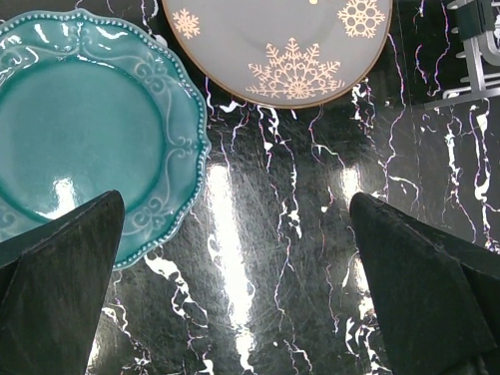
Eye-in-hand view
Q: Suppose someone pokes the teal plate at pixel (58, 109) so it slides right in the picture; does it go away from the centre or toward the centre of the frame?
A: toward the centre
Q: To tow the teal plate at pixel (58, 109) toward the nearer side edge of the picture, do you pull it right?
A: no
